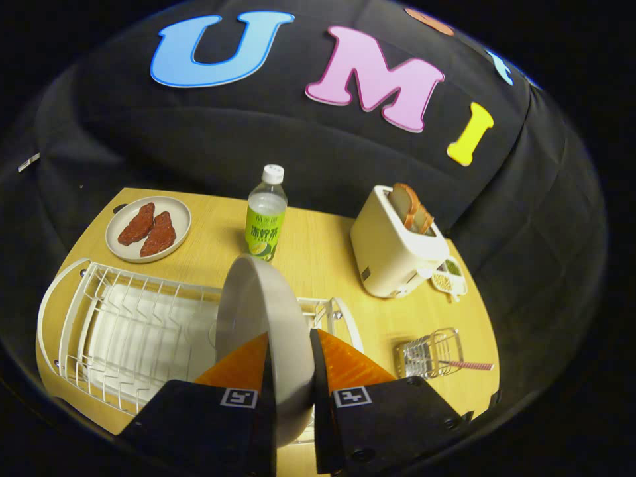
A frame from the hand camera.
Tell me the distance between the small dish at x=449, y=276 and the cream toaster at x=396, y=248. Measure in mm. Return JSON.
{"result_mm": 323}
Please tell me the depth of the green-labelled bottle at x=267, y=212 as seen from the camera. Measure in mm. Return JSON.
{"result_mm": 312}
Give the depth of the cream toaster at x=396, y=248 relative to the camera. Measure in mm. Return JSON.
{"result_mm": 349}
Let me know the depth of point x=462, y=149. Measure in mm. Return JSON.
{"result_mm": 572}
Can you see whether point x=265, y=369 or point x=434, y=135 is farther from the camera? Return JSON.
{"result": "point x=434, y=135"}
